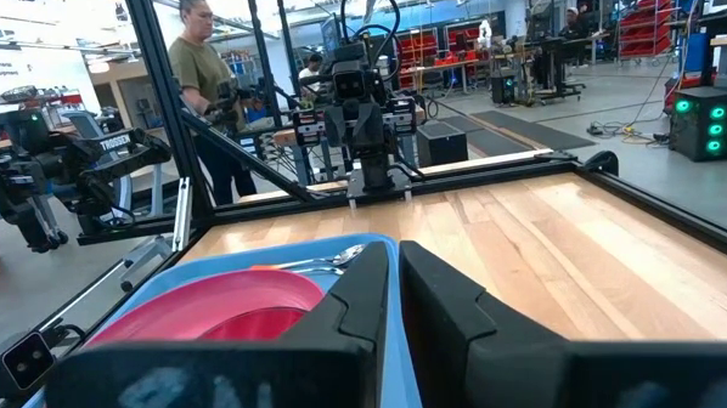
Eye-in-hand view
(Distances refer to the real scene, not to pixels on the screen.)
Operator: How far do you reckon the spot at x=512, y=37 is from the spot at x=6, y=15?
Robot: 558.5 cm
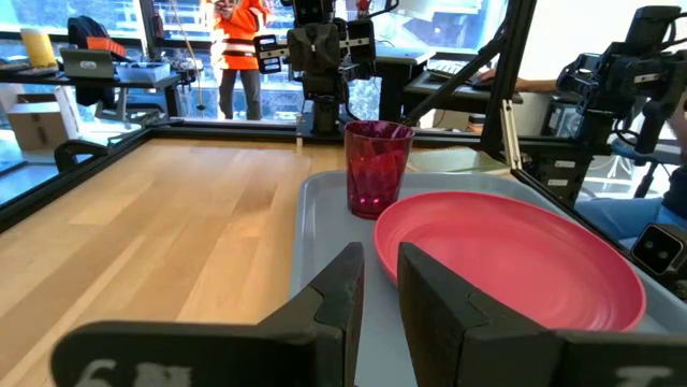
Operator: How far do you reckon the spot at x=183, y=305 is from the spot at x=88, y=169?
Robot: 36.7 cm
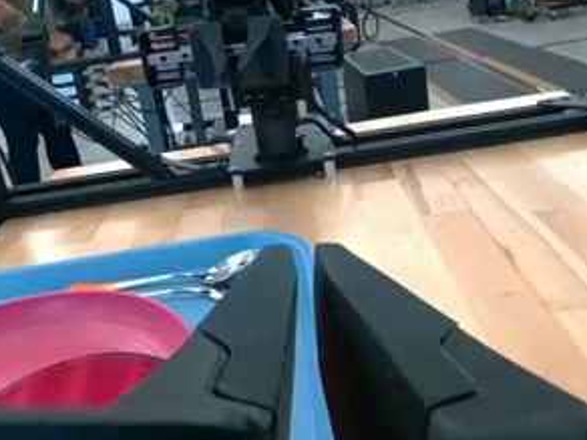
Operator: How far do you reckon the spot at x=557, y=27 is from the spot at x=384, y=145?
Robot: 463.8 cm
